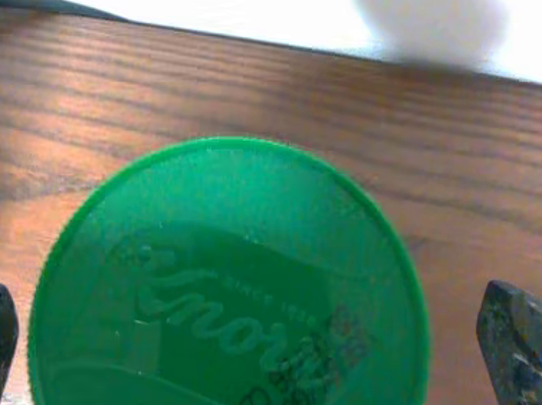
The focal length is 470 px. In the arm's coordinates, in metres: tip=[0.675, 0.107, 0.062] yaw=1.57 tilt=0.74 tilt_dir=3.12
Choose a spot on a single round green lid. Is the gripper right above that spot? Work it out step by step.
Single round green lid: pixel (230, 263)
Spot straight below the gripper: (237, 325)
Offset right in the image: about -0.002 m
Offset up in the image: about 0.011 m
Image right, in the arm's axes = (cos(yaw), sin(yaw)) = (cos(1.57), sin(1.57)) = (0.001, 1.000)
Image up, in the arm's axes = (-sin(yaw), cos(yaw)) = (-1.000, 0.001)
Move = offset right * image right + offset up * image up = -0.002 * (0.001, 1.000) + 0.011 * (-1.000, 0.001) = (-0.011, -0.002) m
Goal = tip + move = (0.675, 0.107) + (-0.011, -0.002) = (0.664, 0.105) m
Length of the move = sqrt((-0.011)^2 + (-0.002)^2) = 0.011 m
Lined up (within 0.02 m)? 0.011 < 0.02, so yes
